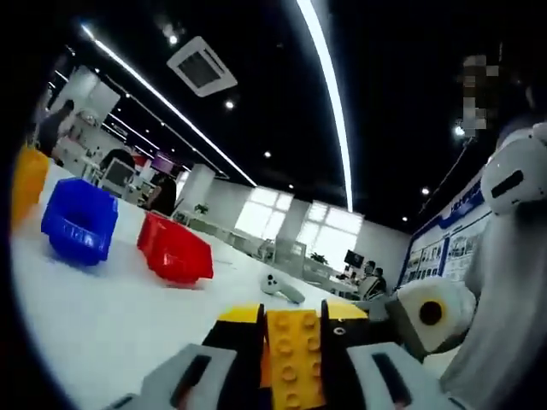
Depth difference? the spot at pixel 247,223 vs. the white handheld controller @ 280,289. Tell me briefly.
Looks like 16.7 feet.

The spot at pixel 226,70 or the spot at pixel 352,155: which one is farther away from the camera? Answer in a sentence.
The farther one is the spot at pixel 352,155.

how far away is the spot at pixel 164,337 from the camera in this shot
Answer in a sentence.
It's 0.4 feet away.

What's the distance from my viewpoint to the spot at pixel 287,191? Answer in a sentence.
I'd estimate 18.4 feet.

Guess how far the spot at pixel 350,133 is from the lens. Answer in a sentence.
The camera is 7.9 feet from the spot at pixel 350,133.

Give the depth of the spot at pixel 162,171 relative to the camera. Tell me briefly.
7.9 feet, roughly.

